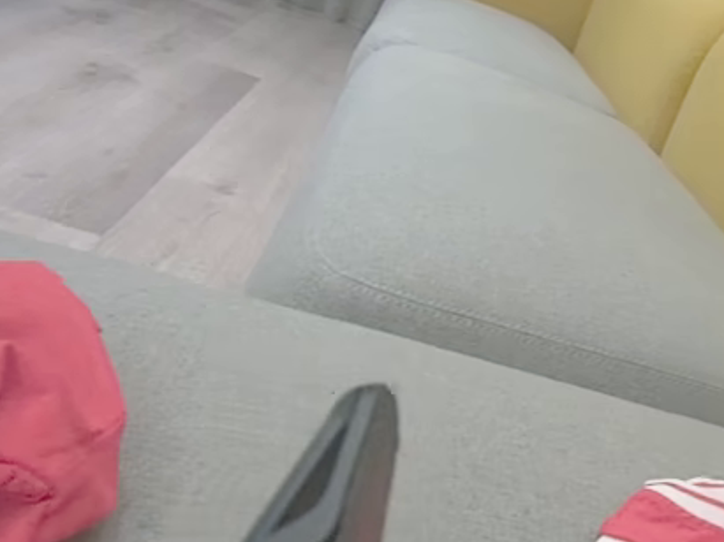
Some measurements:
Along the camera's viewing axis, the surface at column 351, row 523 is 0.087 metres out.
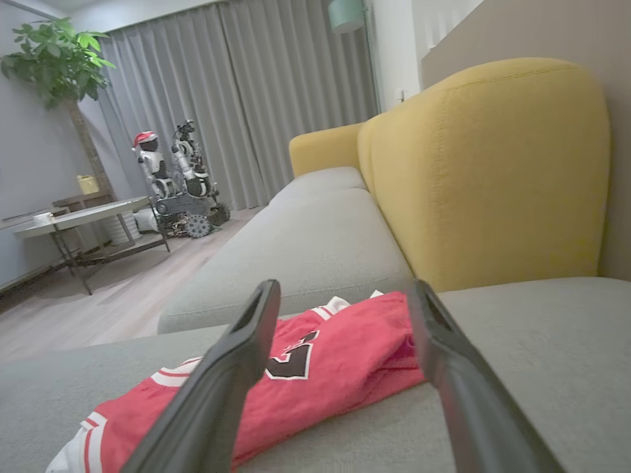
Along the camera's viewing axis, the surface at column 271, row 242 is 0.907 metres out.
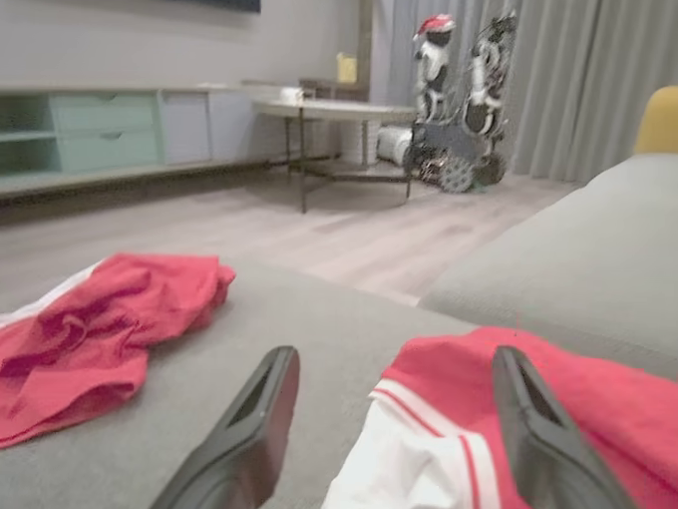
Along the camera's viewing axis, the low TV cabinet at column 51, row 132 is 1.986 metres out.
